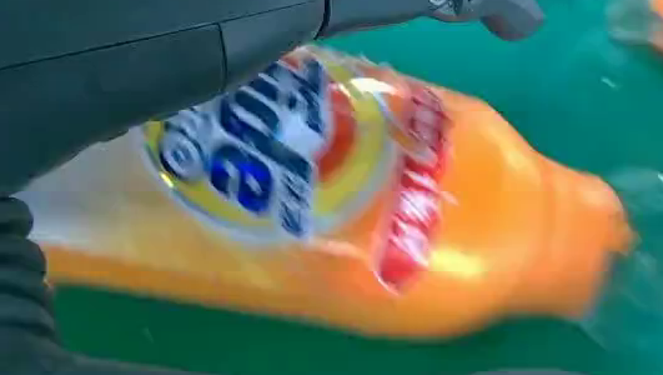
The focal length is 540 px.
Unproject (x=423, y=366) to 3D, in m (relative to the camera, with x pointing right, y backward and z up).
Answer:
(0.032, -0.183, -0.061)

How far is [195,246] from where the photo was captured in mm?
145

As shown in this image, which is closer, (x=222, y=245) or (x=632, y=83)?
(x=222, y=245)

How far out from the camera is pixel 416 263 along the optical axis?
0.146m

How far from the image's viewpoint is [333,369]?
17.9 centimetres

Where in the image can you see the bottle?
(373, 214)

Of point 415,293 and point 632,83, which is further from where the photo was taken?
point 632,83

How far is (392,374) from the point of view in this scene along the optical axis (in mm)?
181

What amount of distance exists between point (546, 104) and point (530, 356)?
0.395ft

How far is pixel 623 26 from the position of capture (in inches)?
11.11

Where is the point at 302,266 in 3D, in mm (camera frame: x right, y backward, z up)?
(-7, -146, -21)

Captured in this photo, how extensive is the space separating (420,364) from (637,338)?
3.56 inches

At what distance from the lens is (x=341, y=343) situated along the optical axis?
0.600ft

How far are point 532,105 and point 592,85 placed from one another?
0.042 m

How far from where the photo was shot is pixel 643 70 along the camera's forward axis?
0.272 meters

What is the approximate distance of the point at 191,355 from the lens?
174mm

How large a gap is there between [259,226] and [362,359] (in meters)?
0.067
